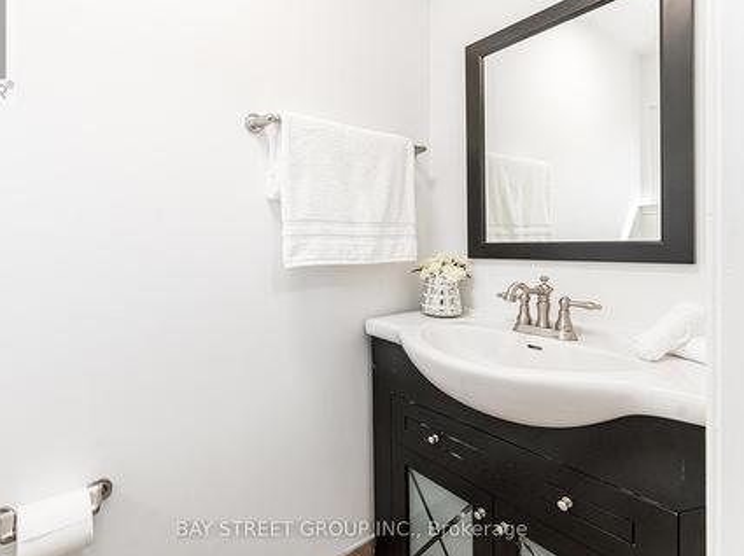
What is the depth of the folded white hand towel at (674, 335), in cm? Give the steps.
Endpoints: (639, 357), (704, 309)
Physical span ≈ 17.0 cm
Span in the image = sqrt((704 - 639)^2 + (357 - 309)^2) = 81 px
Focal length ≈ 410 px
Depth = focal length * physical span / span in the image = 410 * 17.0 / 81 = 86.0 cm
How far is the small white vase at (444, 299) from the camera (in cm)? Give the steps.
Endpoints: (441, 275), (441, 318)
Physical span ≈ 14.1 cm
Span in the image = 318 - 275 = 43 px
Depth = focal length * physical span / span in the image = 410 * 14.1 / 43 = 134.4 cm
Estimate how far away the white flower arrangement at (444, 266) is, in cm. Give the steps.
Endpoints: (411, 271), (470, 275)
Physical span ≈ 20.1 cm
Span in the image = sqrt((470 - 411)^2 + (275 - 271)^2) = 59 px
Depth = focal length * physical span / span in the image = 410 * 20.1 / 59 = 139.7 cm
